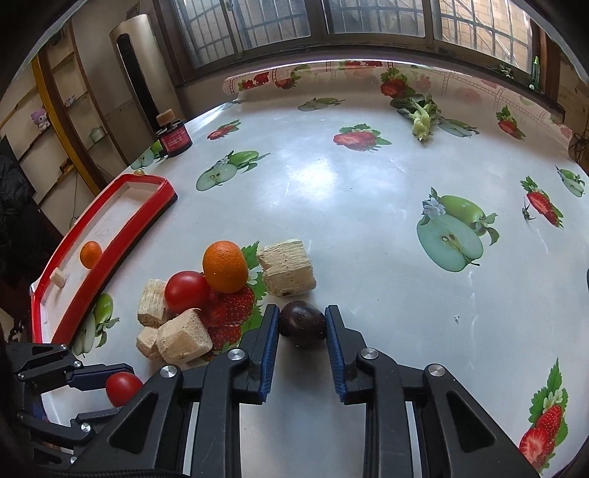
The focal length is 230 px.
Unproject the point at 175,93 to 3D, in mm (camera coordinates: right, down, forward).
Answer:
(-1070, -1373, 1363)

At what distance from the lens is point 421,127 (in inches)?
9.18

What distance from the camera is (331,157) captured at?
240 mm

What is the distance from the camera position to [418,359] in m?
0.107

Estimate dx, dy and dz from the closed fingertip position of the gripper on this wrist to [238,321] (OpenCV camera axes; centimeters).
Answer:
(-4.2, 0.9, 1.3)

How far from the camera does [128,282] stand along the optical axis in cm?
18.2

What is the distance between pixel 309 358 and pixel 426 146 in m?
0.277

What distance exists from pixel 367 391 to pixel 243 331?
9.3 centimetres

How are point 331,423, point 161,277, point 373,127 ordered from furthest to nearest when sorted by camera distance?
point 373,127, point 161,277, point 331,423

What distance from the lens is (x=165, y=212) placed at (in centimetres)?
24.1

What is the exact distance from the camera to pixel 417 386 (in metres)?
0.063

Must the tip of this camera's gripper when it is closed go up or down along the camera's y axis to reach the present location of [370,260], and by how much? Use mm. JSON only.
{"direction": "up", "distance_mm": 32}

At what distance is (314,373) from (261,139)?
0.315m

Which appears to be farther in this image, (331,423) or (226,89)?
(226,89)

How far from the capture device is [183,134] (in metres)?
0.343

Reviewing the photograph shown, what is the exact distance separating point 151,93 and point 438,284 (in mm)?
2080

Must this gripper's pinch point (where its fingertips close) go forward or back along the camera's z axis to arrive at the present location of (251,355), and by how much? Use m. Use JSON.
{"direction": "back", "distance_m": 0.049}

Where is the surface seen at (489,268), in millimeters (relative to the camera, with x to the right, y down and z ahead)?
(143, 12, 128)

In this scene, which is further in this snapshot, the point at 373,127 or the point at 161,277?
the point at 373,127

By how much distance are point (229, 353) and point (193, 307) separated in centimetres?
7.1

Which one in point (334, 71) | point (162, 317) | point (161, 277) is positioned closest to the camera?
point (162, 317)

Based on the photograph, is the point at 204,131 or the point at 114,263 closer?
the point at 114,263

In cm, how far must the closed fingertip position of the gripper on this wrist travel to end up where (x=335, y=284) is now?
3.3

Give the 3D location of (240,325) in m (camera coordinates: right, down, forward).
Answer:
(-0.039, 0.048, 0.140)

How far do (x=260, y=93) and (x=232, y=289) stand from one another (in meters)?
0.544

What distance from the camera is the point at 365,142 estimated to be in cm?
25.3

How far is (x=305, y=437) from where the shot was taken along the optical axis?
9.2 cm
